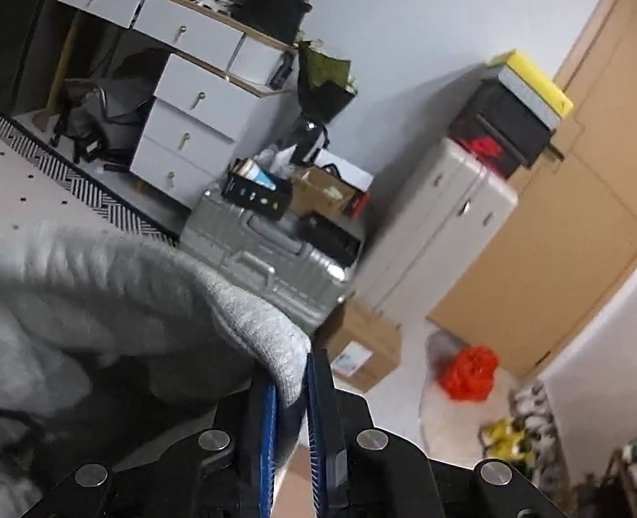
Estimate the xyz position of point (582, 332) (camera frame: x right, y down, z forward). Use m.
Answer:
(1.249, 0.346, 1.579)

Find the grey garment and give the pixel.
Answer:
(124, 273)

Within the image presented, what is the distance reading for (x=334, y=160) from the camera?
4.196 feet

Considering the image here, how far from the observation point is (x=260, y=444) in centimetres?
7.7

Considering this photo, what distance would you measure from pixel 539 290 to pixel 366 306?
86.6cm

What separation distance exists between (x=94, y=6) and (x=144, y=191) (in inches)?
26.90

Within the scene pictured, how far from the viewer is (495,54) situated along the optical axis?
1213 mm

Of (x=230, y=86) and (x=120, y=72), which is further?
(x=120, y=72)

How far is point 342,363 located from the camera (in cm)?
110.2

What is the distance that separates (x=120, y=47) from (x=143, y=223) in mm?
838

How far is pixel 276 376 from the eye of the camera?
0.101 meters

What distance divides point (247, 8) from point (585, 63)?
1.234 m

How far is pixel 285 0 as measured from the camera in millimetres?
956

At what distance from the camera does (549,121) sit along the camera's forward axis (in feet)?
3.208

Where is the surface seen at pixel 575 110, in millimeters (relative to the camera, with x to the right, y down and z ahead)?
(990, -553, 1231)

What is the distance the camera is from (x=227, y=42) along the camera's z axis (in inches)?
39.07

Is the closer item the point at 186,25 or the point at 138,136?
the point at 186,25

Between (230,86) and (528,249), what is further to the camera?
(528,249)
